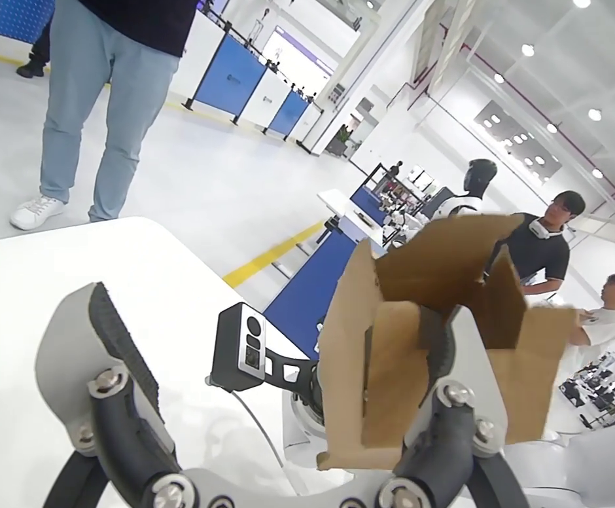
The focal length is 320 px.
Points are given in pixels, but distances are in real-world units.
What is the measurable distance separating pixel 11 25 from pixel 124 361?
3.35 m

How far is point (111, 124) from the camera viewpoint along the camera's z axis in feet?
4.01

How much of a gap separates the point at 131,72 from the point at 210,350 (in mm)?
1132

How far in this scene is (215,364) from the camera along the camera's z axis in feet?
0.76

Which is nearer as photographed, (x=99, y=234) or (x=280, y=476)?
(x=280, y=476)

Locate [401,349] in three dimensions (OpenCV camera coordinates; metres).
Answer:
(0.041, 0.041, 0.134)

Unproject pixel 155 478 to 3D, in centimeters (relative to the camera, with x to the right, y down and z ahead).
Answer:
(-3.1, 4.6, 5.6)

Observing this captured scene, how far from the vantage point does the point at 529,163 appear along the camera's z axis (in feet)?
21.67

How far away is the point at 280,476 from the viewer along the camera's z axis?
384 millimetres

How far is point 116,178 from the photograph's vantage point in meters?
1.33

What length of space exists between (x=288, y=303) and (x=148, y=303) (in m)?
0.80

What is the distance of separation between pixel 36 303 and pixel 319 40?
738.2cm

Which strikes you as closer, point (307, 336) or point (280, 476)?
point (280, 476)

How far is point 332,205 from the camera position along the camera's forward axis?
218.0cm

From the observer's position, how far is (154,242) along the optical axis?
1.937 ft

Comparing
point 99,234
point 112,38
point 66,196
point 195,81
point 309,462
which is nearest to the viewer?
point 309,462

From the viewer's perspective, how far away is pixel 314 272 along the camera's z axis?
1.18m

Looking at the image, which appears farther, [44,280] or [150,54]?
[150,54]

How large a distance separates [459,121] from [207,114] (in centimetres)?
505.4

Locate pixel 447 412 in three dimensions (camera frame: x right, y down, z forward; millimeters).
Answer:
(37, 41, 79)

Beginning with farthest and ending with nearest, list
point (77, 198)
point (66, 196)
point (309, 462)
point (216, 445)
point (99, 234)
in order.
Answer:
1. point (77, 198)
2. point (66, 196)
3. point (99, 234)
4. point (216, 445)
5. point (309, 462)

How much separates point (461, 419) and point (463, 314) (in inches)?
1.81

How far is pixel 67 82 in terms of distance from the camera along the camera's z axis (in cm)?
111.4
